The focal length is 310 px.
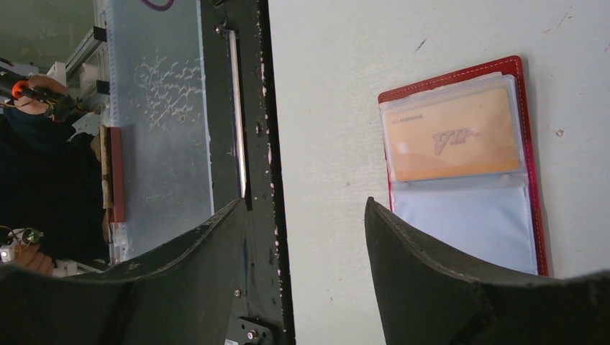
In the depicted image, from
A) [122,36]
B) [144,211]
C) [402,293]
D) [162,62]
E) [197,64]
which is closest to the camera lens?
[402,293]

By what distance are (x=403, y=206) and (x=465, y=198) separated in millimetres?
48

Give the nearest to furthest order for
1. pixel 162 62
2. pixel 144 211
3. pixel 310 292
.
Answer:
pixel 310 292 < pixel 162 62 < pixel 144 211

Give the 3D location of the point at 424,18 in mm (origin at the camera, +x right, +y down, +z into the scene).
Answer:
(93, -123, 245)

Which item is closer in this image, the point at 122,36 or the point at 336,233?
the point at 336,233

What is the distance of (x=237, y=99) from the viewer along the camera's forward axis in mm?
395

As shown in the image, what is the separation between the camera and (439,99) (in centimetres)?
22.8

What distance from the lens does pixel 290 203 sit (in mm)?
344

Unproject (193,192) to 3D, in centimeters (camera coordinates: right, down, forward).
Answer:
(-17.2, 3.1, 46.8)

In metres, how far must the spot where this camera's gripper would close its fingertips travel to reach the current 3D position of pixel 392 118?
0.139

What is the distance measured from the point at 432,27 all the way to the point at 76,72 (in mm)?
910

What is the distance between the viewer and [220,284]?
105 millimetres

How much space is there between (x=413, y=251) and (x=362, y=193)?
0.201 m

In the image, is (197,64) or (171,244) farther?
(197,64)

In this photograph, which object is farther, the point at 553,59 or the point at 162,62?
the point at 162,62

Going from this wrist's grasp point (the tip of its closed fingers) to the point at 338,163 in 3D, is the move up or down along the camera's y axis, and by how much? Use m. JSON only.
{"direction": "up", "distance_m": 0.026}

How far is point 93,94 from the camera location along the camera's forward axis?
70.3 cm

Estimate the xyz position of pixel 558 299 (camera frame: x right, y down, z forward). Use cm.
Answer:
(3.3, 1.7, 4.0)

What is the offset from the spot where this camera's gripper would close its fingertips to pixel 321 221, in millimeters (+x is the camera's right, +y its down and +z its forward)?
(15, 33, 168)

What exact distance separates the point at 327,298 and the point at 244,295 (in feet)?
0.446

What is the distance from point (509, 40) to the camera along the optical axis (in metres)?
0.208

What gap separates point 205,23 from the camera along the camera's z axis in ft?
1.422

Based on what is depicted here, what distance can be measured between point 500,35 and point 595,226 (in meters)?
0.136

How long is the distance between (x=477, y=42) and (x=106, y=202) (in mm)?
681

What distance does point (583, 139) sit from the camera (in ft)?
0.610

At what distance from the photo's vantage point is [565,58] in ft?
0.624

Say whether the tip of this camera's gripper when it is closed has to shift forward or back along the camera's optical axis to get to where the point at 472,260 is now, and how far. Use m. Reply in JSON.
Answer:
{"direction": "back", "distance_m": 0.068}
